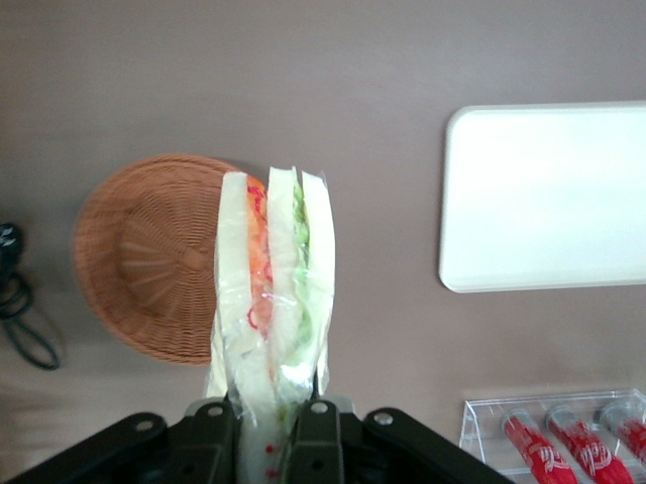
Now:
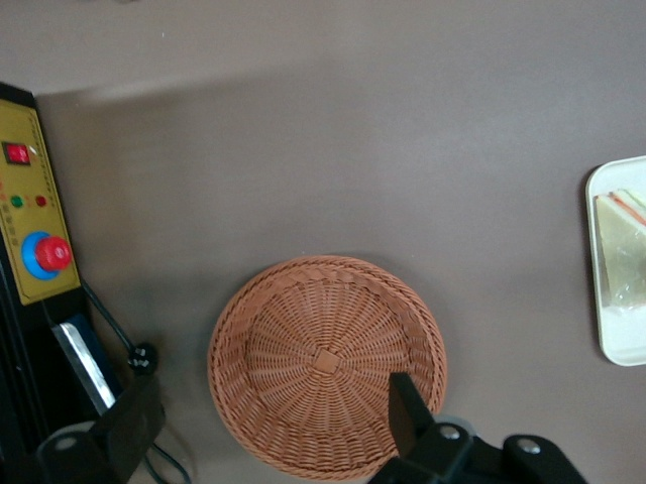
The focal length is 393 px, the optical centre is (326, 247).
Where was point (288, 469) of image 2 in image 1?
[148, 351]
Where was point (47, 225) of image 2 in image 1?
out of view
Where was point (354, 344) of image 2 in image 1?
hidden
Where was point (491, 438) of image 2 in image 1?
[339, 342]
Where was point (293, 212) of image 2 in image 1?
[173, 110]
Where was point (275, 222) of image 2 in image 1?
[153, 117]
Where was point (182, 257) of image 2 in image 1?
[53, 140]
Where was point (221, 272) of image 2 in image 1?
[95, 161]
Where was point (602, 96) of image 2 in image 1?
[476, 44]
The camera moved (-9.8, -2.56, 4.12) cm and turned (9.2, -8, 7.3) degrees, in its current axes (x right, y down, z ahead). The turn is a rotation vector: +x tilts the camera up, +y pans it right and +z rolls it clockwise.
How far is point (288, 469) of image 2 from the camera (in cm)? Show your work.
Match in image 1: (148, 351)
Lens distortion: small
Without the rotation = (148, 351) rotated by (-9.2, 8, -7.3) degrees = (220, 434)
Parallax in x = 220 - 288 = -68 px
Pixels from centre = 220 - 326 = -106 px
Depth = (focal length * move right - pixels from centre * move ahead) / parallax = (393 * (-9.8) - (-106) * 4.12) / (-68) = (-3851.4 - (-436.72)) / (-68) = -3414.68 / (-68) = 50.2 cm
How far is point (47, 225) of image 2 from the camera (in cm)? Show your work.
Match in image 1: out of view, so can't triangulate
Depth ~ 48.5 cm
